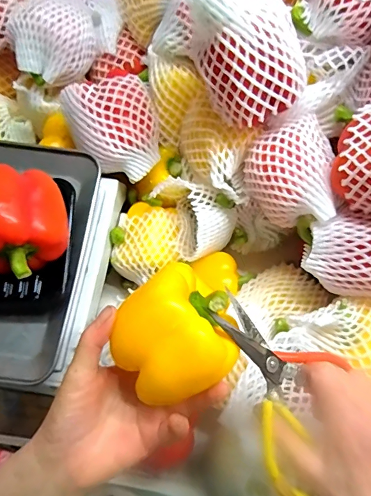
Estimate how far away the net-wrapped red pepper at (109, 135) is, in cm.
44.7
